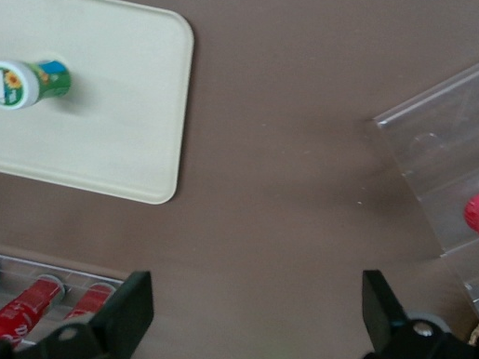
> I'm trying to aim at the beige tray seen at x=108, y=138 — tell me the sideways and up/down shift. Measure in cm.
Left 23.5 cm, up 2.6 cm.
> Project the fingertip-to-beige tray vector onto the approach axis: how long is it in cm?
Around 35.1 cm.
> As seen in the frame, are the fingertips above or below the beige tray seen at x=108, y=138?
Below.
